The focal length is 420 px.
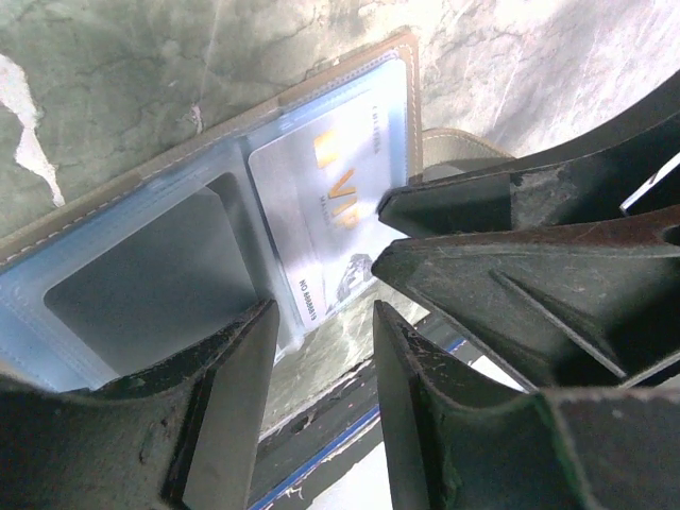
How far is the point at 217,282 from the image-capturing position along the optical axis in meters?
0.121

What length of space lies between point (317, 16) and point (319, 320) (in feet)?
0.379

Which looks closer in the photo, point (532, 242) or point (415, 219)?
point (532, 242)

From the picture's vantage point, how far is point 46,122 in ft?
0.282

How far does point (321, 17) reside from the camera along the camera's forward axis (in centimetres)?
11.7

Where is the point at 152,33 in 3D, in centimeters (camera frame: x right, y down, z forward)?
(-4.1, -5.0, 9.1)

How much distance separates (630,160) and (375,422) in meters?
0.221

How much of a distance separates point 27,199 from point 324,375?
6.37 inches

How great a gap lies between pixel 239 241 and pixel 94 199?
40 mm

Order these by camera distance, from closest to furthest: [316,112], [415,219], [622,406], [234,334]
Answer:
[622,406] → [234,334] → [316,112] → [415,219]

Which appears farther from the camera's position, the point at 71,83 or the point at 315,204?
the point at 315,204

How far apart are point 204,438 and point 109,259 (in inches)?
1.98

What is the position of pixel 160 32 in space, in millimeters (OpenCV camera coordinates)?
(-40, -50, 92)

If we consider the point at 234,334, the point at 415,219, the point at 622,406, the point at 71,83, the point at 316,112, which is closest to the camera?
the point at 622,406

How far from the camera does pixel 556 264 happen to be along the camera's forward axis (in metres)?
0.120

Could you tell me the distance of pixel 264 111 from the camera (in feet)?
0.390

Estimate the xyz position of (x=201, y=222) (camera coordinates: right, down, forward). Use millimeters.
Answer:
(-37, -9, 112)

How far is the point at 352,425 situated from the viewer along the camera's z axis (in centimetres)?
27.4

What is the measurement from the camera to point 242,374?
0.326 ft

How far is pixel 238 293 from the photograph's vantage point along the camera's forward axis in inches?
5.16

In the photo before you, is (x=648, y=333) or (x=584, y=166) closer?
(x=648, y=333)

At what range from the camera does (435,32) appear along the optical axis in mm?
150

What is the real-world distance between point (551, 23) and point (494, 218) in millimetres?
116
